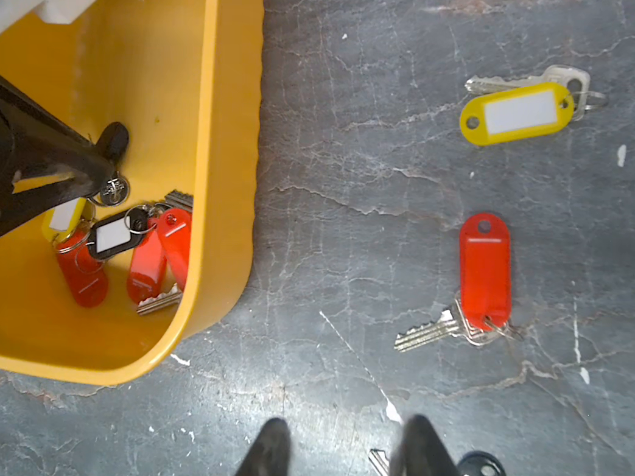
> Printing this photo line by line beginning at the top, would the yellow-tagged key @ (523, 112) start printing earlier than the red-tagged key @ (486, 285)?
yes
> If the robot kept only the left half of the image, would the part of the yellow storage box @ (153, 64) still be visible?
yes
